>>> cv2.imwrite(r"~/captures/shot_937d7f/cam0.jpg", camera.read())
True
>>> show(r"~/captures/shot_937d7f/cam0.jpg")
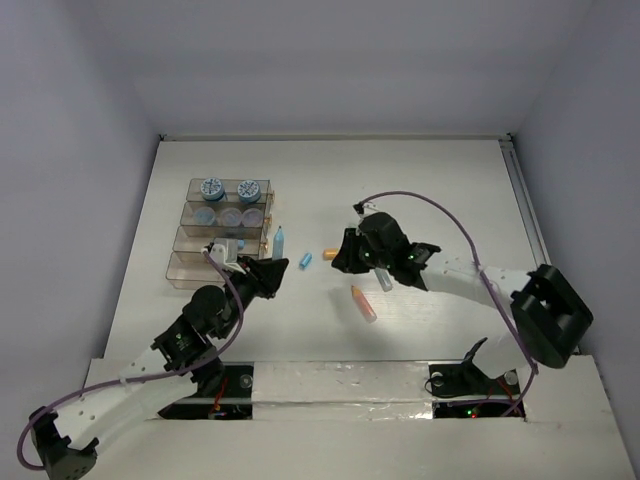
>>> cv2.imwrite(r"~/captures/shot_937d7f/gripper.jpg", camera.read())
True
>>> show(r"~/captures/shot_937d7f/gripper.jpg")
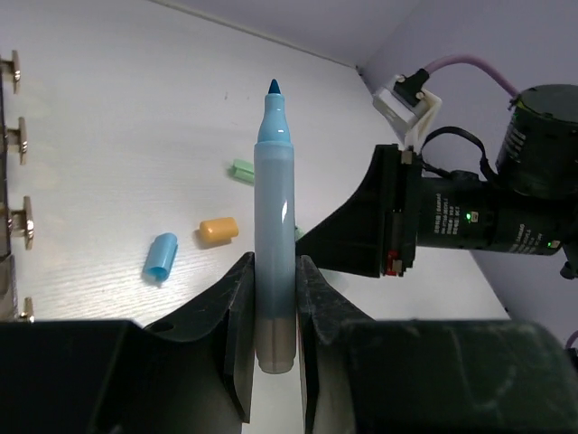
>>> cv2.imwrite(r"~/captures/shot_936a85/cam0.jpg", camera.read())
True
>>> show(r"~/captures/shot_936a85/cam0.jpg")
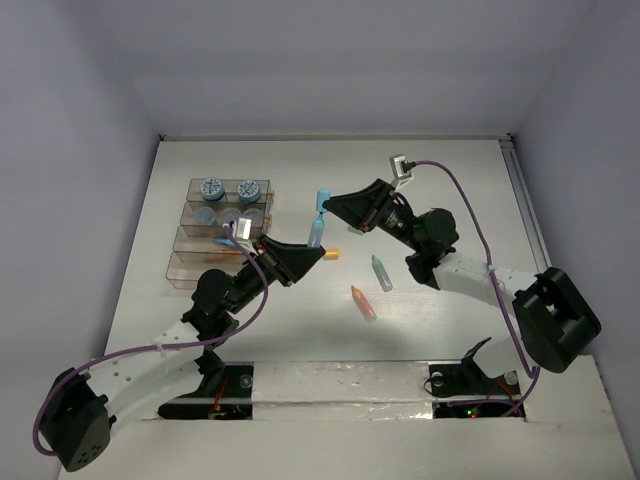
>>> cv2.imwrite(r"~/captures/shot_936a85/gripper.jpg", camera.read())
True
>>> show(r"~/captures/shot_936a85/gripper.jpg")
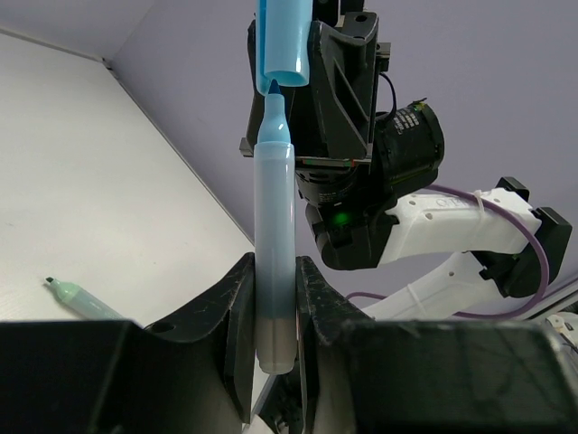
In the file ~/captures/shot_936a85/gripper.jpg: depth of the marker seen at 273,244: 121 mm
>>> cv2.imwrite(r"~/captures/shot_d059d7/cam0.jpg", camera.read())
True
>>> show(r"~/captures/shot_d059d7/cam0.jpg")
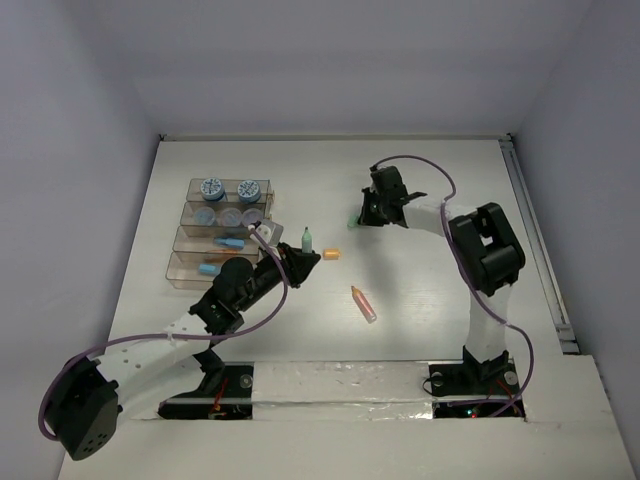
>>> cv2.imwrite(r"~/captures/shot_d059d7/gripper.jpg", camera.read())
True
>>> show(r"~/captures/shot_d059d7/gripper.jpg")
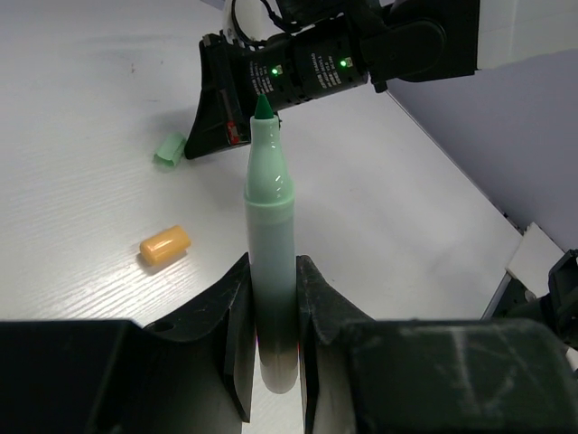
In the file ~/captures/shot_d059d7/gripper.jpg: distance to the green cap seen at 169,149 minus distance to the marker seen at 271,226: 278 mm
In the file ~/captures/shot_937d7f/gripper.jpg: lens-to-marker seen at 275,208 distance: 121 mm
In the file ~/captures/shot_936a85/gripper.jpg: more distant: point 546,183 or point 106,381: Point 546,183
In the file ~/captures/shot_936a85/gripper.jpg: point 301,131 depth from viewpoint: 205 mm
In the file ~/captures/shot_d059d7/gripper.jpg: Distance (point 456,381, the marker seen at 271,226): 72 mm
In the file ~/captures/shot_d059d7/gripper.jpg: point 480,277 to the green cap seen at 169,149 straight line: 455 mm
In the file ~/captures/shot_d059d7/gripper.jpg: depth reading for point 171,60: 467 mm
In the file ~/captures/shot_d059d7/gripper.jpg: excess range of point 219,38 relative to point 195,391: 257 mm
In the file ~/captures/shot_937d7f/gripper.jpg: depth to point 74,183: 329 mm
